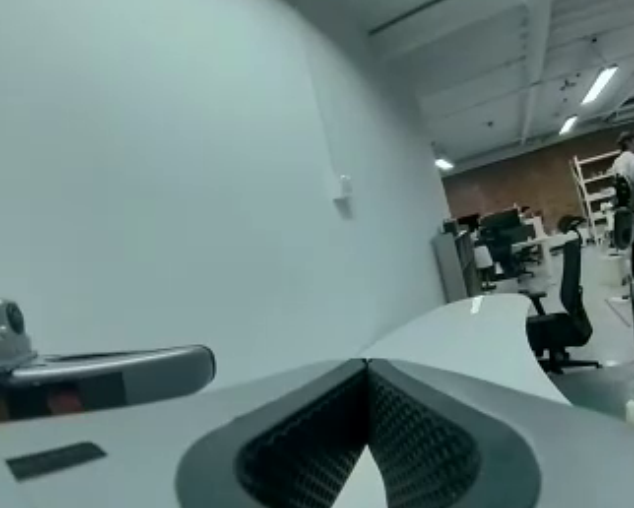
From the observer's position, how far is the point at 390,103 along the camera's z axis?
71.24 inches

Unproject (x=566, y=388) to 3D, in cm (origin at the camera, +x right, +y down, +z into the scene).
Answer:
(138.4, 84.0, 132.1)

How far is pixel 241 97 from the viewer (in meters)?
0.764

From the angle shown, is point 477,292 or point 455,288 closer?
point 455,288

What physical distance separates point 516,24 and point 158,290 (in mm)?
2974

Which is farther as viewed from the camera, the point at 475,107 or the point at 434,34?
the point at 475,107

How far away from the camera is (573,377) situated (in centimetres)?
137.6

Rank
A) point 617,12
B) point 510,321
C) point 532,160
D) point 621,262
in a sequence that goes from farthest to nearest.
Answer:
point 532,160 → point 621,262 → point 617,12 → point 510,321

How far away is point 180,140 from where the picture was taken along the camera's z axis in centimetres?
61.1

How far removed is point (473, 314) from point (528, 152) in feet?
14.802

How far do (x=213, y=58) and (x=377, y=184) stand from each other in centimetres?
89.3

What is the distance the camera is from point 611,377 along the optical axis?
1184mm

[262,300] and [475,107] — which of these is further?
[475,107]

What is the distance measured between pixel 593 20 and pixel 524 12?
0.938 m

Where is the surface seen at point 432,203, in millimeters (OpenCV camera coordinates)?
(852, -363, 2088)

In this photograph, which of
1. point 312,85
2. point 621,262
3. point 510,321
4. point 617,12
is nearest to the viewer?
point 510,321

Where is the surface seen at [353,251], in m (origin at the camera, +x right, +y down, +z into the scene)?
(0.131, -0.009, 1.088)

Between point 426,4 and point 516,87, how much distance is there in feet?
7.338

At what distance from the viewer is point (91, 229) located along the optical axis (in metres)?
0.458

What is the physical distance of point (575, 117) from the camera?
10.791 ft

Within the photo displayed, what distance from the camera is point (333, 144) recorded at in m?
1.110

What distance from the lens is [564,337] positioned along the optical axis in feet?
5.082

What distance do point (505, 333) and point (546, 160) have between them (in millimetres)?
4693
